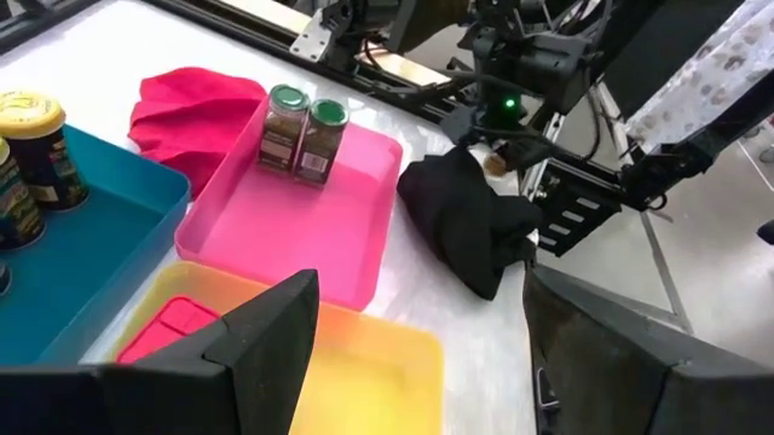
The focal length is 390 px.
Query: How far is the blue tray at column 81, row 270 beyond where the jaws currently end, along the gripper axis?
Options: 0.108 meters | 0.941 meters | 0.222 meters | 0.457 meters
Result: 0.222 meters
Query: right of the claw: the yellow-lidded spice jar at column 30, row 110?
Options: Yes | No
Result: No
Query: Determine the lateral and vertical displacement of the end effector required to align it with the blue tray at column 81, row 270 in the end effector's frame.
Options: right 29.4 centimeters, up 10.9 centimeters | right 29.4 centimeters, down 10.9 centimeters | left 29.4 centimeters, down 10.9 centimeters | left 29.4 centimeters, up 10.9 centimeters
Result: left 29.4 centimeters, down 10.9 centimeters
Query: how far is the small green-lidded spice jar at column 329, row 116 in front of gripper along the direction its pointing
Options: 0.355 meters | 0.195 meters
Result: 0.355 meters
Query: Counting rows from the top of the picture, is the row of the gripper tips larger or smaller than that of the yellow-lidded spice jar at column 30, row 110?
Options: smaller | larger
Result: larger
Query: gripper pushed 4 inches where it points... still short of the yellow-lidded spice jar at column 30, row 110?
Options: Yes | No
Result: Yes
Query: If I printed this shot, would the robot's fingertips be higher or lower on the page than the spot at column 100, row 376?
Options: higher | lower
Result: higher
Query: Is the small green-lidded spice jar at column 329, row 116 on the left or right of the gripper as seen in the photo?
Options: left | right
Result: left
